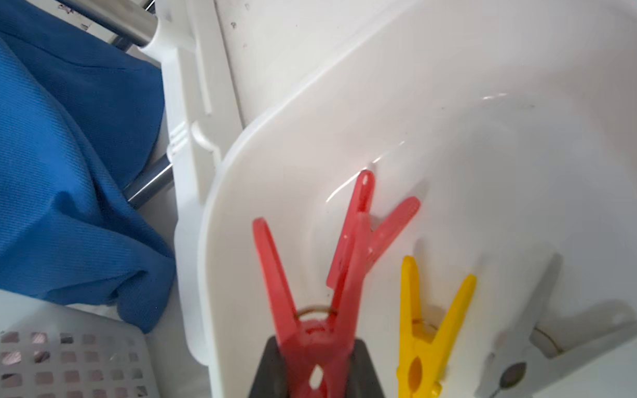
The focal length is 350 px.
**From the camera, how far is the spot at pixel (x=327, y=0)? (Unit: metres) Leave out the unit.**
0.223

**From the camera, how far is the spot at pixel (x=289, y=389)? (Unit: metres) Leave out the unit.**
0.079

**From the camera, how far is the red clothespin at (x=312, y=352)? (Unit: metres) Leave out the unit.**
0.083

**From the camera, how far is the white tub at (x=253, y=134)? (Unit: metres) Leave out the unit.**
0.143

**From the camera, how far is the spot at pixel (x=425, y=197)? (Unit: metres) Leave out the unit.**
0.160

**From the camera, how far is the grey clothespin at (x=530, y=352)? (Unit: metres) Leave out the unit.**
0.128

